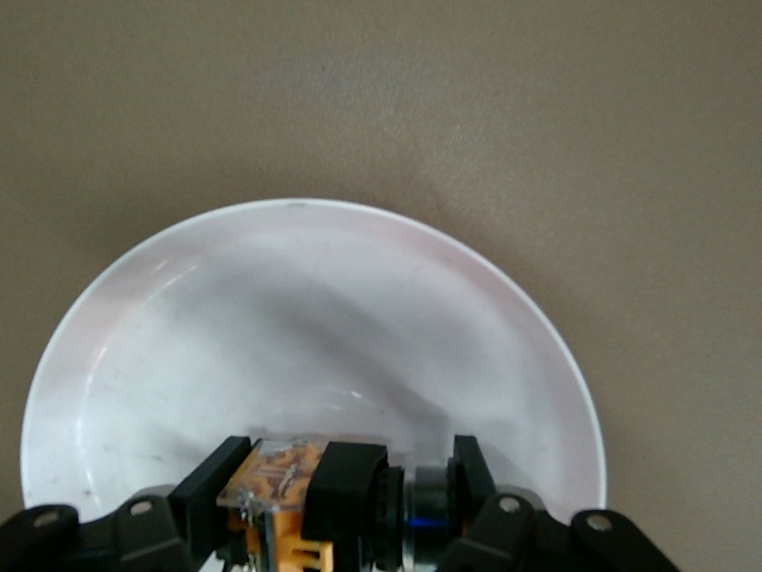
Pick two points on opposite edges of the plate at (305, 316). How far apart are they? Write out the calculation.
Real span ≈ 16.2 cm
Opposite edges: (42, 358), (573, 360)
Span in pixels = √((573 − 42)² + (360 − 358)²) = 531 px
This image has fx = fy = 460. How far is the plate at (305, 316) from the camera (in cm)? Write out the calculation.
Distance from the camera = focal length × real span ÷ span in pixels = 460 × 16.2 ÷ 531 = 14.0 cm
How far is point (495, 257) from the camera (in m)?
0.15
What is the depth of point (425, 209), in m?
0.15
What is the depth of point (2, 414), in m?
0.17
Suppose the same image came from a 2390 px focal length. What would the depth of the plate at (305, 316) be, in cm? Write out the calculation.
Distance from the camera = focal length × real span ÷ span in pixels = 2390 × 16.2 ÷ 531 = 72.9 cm
